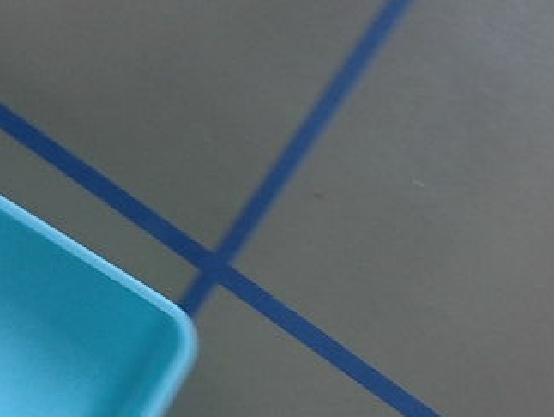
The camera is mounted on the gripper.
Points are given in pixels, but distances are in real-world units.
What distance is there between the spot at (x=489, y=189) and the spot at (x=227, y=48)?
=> ~14.3 centimeters.
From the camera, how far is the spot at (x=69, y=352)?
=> ~36.6 centimeters.
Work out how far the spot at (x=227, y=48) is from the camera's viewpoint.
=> ~38.6 centimeters.
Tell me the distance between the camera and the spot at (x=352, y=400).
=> ~37.9 centimeters.
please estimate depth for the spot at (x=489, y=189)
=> ~39.0 centimeters.
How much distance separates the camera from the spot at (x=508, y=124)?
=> ~39.2 centimeters.
